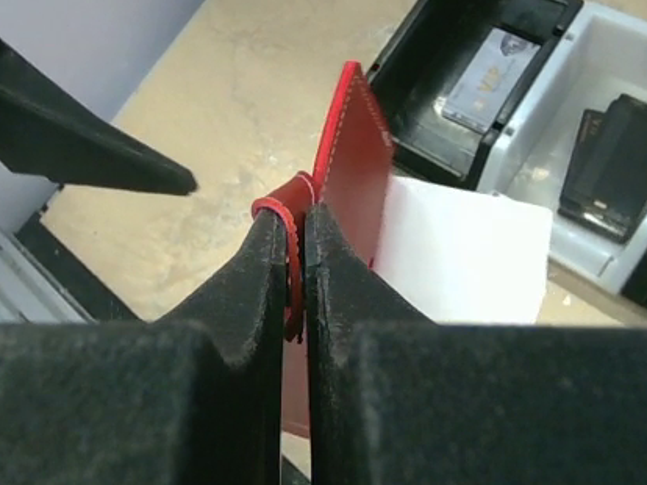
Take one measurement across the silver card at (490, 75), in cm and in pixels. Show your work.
Actual span ≈ 9.7 cm
Edge pixels: (461, 123), (515, 35)
Apparent span = √((515 − 461)² + (123 − 35)²) = 103 px
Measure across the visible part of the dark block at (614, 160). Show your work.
Actual span ≈ 11.2 cm
Edge pixels: (584, 225), (642, 102)
Apparent span = √((642 − 584)² + (225 − 102)²) = 136 px
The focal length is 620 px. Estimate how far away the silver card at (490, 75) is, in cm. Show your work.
Distance from the camera = focal length × actual span / apparent span = 620 × 9.7 / 103 = 58.4 cm
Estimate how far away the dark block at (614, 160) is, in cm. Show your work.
Distance from the camera = focal length × actual span / apparent span = 620 × 11.2 / 136 = 51.1 cm
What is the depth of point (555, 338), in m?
0.034
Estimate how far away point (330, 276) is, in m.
0.099
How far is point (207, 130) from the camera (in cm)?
64.1
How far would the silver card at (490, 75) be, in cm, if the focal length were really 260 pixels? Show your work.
Distance from the camera = focal length × actual span / apparent span = 260 × 9.7 / 103 = 24.5 cm
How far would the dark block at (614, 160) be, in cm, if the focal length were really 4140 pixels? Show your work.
Distance from the camera = focal length × actual span / apparent span = 4140 × 11.2 / 136 = 340.9 cm
